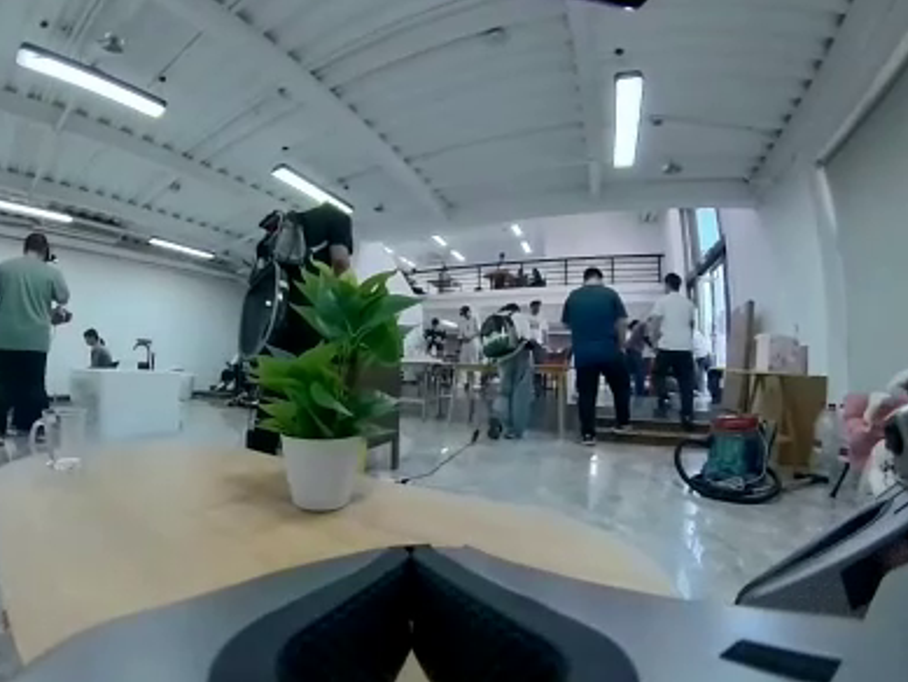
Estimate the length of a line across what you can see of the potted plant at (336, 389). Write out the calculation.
Real size: about 17.8 cm
Endpoints: (257, 375), (393, 400)
Size in pixels = sqrt((393 - 257)^2 + (400 - 375)^2) = 138 px
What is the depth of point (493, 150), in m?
3.07
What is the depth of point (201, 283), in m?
4.88
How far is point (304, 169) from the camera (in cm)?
345.3
